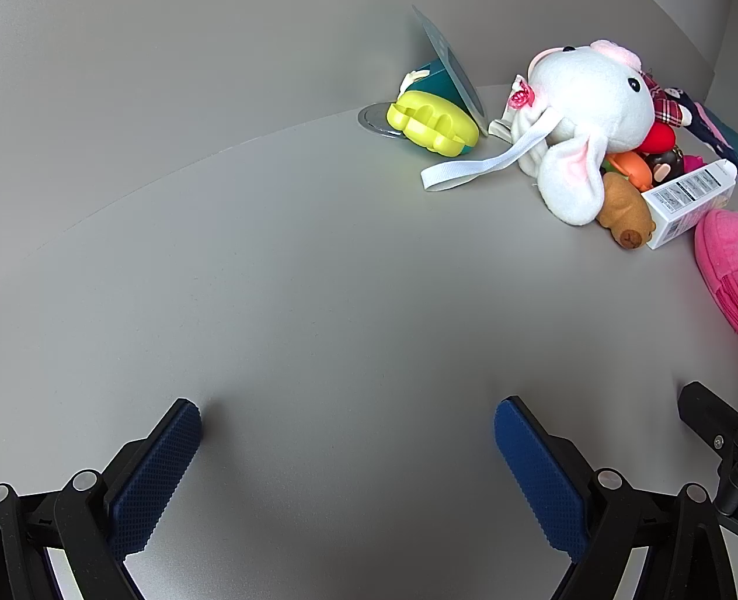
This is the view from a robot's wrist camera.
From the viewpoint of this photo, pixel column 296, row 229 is 157 mm away.
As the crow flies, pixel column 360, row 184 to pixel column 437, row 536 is 160 mm.
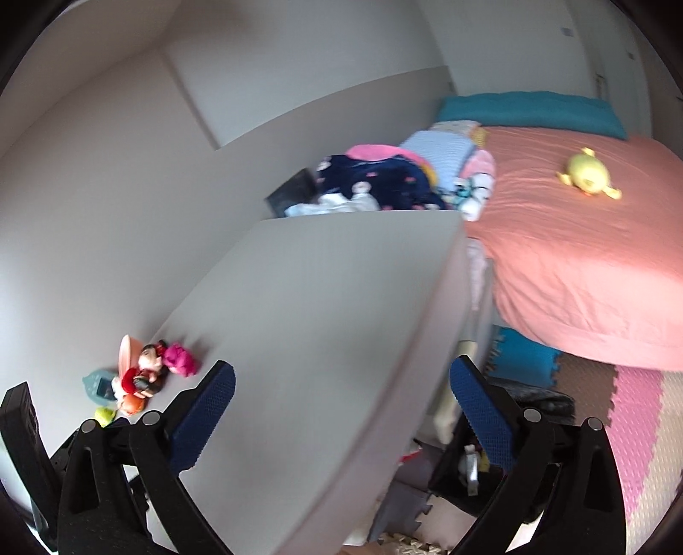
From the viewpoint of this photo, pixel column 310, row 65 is 641 mm away.
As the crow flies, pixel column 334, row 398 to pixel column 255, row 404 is 90 mm.
